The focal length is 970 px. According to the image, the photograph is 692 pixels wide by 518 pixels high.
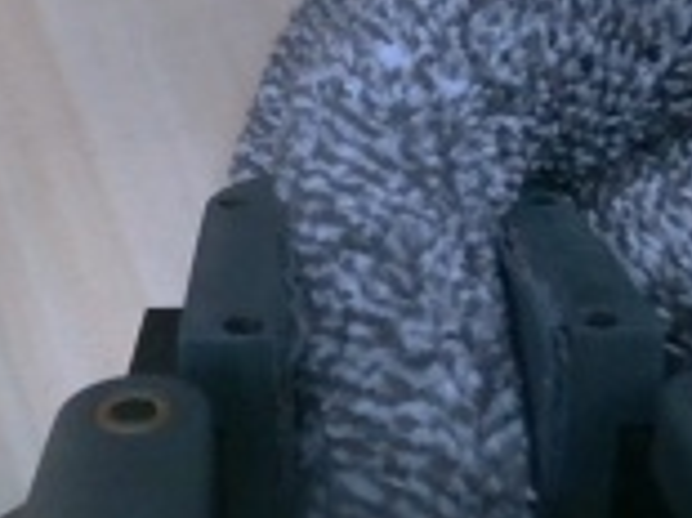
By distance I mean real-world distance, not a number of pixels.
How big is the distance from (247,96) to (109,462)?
90mm

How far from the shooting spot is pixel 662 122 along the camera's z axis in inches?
3.66

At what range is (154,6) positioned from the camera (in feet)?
0.513

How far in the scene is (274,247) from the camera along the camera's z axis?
8.5cm

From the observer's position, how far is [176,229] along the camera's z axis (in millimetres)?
139

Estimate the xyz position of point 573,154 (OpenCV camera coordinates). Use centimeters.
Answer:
(2.2, -1.0, 9.4)

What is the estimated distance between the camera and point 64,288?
0.453ft

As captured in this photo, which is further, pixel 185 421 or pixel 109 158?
pixel 109 158

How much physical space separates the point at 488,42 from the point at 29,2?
10.1cm

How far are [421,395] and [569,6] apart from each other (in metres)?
0.038

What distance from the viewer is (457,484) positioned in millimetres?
77

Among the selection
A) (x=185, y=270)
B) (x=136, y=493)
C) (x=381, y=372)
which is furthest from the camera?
(x=185, y=270)

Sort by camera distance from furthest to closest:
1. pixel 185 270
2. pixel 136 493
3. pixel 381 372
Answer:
pixel 185 270 > pixel 381 372 > pixel 136 493

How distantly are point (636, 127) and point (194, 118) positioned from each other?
2.91 inches

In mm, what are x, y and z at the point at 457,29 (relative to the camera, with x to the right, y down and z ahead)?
(10, -22, 92)

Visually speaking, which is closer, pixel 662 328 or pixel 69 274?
pixel 662 328

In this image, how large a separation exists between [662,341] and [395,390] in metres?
0.021

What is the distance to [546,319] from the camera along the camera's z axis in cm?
7.7

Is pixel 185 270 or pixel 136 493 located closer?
pixel 136 493

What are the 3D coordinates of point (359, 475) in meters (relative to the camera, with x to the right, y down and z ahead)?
(0.001, 0.017, 0.078)

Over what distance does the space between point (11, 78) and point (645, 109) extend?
106mm

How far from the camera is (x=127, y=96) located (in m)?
0.150

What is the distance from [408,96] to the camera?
0.092 meters
